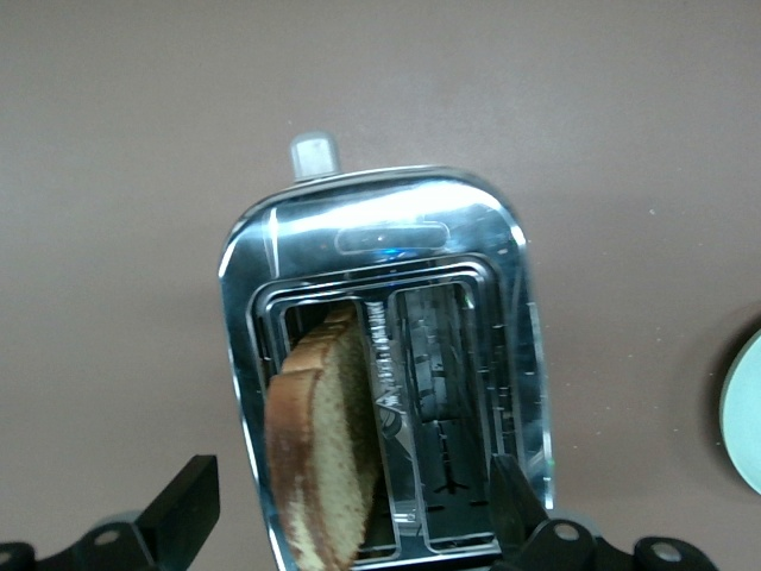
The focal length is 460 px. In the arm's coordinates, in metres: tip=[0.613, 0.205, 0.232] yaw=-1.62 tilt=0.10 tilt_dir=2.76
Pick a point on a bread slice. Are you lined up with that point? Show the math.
Bread slice: at (324, 457)
Going straight down, the gripper lands at: (367, 393)
Offset right in the image ≈ -0.018 m
Offset up in the image ≈ -0.019 m
Image right, in the arm's axes = (cos(yaw), sin(yaw)) = (cos(-1.62), sin(-1.62)) = (-0.049, -0.999)
Image up, in the arm's axes = (-sin(yaw), cos(yaw)) = (0.999, -0.049)
Move = offset right * image right + offset up * image up = -0.018 * (-0.049, -0.999) + (-0.019) * (0.999, -0.049) = (-0.018, 0.019) m
New position = tip + move = (0.613, 0.205) + (-0.018, 0.019) = (0.595, 0.224) m
Length of the move = sqrt((-0.018)^2 + 0.019^2) = 0.026 m
Lined up (within 0.02 m)? 0.026 >= 0.02, so no
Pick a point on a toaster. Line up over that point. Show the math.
Toaster: at (419, 246)
Going straight down, the gripper lands at: (367, 393)
Offset right in the image ≈ 0.025 m
Offset up in the image ≈ 0.072 m
Image right, in the arm's axes = (cos(yaw), sin(yaw)) = (cos(-1.62), sin(-1.62)) = (-0.049, -0.999)
Image up, in the arm's axes = (-sin(yaw), cos(yaw)) = (0.999, -0.049)
Move = offset right * image right + offset up * image up = 0.025 * (-0.049, -0.999) + 0.072 * (0.999, -0.049) = (0.071, -0.029) m
New position = tip + move = (0.613, 0.205) + (0.071, -0.029) = (0.684, 0.176) m
Length of the move = sqrt(0.071^2 + (-0.029)^2) = 0.077 m
Lined up before the move (within 0.02 m)? 0.077 >= 0.02, so no
